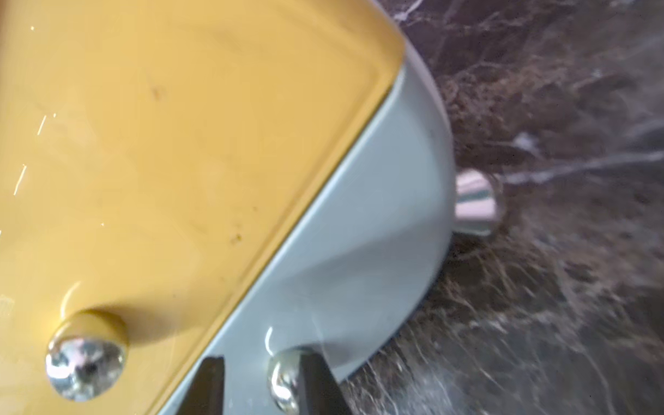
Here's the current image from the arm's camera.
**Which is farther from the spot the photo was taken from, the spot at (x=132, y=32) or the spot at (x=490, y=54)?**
The spot at (x=490, y=54).

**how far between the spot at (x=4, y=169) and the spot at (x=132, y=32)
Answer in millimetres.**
About 38 mm.

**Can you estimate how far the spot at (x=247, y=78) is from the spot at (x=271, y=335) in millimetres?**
About 94 mm.

